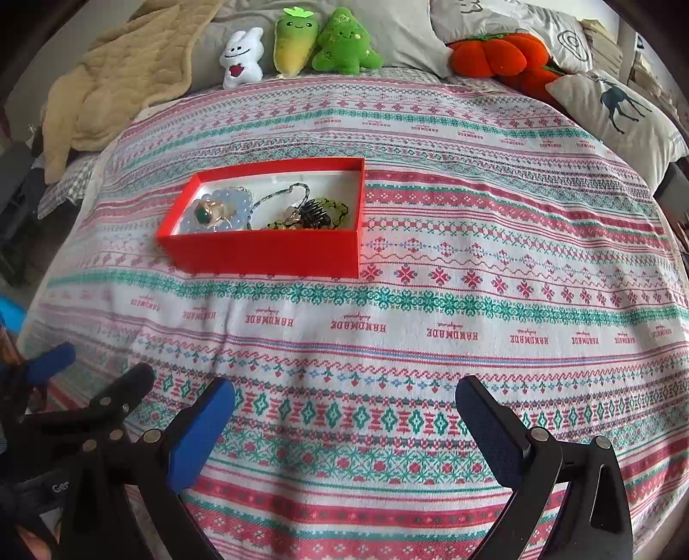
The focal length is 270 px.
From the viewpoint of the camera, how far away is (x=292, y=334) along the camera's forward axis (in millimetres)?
204

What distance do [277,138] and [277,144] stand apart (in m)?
0.02

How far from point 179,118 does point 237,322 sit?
509 mm

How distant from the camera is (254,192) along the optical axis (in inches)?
9.02

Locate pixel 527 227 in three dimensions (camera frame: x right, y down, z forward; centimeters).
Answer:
(19.9, -8.2, 23.3)

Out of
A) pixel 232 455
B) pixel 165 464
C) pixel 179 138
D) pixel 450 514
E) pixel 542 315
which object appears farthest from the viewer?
pixel 179 138

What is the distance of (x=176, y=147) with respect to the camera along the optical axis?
0.36m

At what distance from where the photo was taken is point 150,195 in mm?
288

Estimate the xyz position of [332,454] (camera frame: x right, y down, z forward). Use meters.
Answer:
(-0.008, 0.094, 0.145)

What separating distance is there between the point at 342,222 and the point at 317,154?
144mm

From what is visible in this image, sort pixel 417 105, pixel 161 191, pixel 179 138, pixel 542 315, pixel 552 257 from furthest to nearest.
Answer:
pixel 179 138
pixel 417 105
pixel 161 191
pixel 552 257
pixel 542 315

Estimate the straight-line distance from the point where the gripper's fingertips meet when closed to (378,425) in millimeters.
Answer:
55

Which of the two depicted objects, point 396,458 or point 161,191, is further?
point 161,191

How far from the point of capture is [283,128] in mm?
339

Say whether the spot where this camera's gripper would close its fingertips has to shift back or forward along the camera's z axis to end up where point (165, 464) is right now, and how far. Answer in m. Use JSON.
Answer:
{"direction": "back", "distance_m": 0.078}

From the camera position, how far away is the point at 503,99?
29.9 cm

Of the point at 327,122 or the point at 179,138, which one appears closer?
the point at 327,122

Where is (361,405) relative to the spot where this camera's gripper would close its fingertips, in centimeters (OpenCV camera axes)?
(1.0, 3.2, 3.9)

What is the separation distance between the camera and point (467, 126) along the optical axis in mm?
313

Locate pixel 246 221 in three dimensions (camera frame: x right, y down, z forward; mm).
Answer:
(-87, -71, 213)

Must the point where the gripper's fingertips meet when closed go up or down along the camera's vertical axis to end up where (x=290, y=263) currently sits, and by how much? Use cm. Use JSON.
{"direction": "up", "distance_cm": 6.8}

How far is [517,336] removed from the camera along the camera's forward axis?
0.18 m

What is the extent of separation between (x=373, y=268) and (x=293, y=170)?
122mm

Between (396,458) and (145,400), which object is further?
(145,400)

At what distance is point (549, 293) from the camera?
0.653 ft

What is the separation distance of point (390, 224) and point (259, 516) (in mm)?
267

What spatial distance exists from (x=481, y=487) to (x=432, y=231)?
21.9cm
